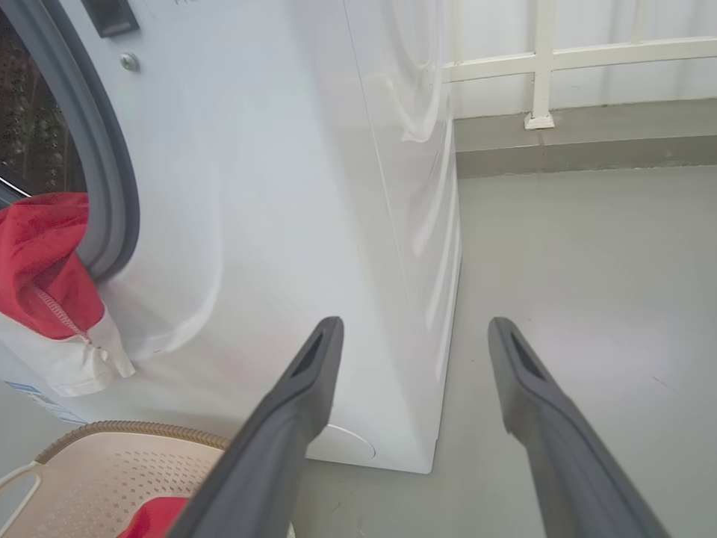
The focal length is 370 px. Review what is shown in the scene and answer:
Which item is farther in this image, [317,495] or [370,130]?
[317,495]

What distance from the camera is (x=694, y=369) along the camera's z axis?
0.412 m

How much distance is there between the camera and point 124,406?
459mm

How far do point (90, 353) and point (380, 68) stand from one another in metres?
0.324

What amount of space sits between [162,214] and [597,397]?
19.74 inches

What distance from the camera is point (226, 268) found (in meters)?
0.240

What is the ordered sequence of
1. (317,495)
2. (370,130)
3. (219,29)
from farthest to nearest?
(317,495) > (370,130) > (219,29)

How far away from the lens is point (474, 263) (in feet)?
2.283

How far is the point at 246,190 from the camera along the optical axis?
197 mm

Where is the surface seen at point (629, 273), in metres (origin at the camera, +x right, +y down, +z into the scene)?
(0.459, 0.006, 0.570)

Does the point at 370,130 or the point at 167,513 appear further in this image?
the point at 167,513

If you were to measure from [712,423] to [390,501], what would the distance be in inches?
15.27

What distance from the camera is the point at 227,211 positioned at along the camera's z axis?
0.210 meters

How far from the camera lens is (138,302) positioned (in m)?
0.329

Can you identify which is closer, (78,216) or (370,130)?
(370,130)

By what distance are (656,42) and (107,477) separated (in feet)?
4.257

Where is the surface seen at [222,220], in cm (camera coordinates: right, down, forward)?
(-7.4, -2.6, 21.5)

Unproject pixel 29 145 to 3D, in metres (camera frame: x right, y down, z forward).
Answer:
(-0.418, -0.157, 0.514)

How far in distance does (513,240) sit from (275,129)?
2.136ft

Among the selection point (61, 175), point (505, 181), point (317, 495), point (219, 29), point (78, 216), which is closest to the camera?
point (219, 29)

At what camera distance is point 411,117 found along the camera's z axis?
11.81 inches

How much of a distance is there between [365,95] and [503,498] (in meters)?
0.410

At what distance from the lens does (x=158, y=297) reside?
1.025ft
